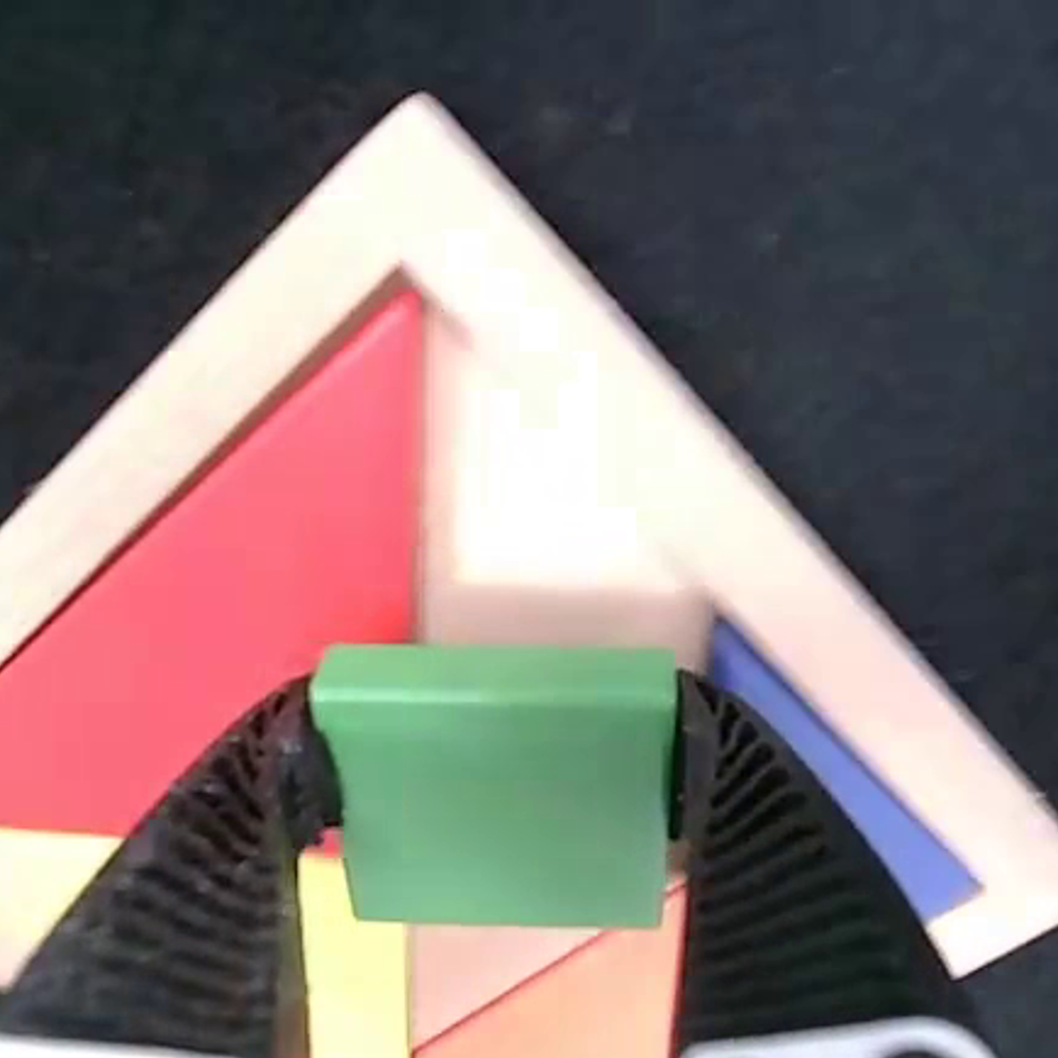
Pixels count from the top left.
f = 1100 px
the green square at pixel (500, 769) physical width (centimetres)	3.7
measured distance the black cloth at pixel (983, 262) to the red triangle at pixel (284, 559) (centimetres)	8.3
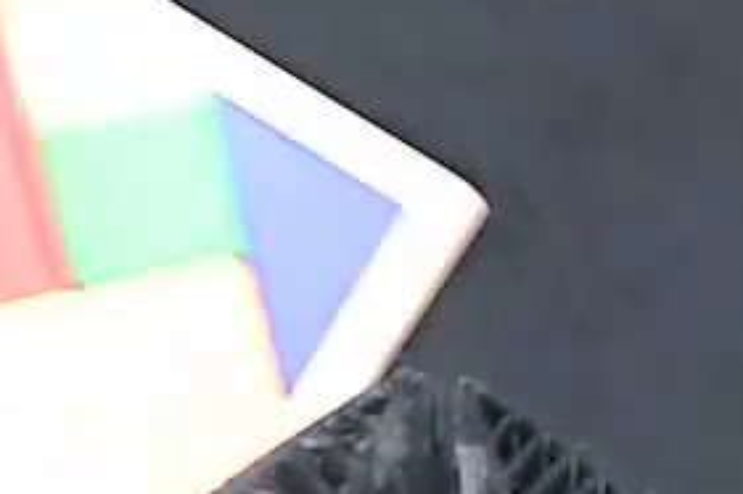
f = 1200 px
measured distance the green square at pixel (144, 202) to the blue triangle at pixel (313, 220) (centimetres)	3.5
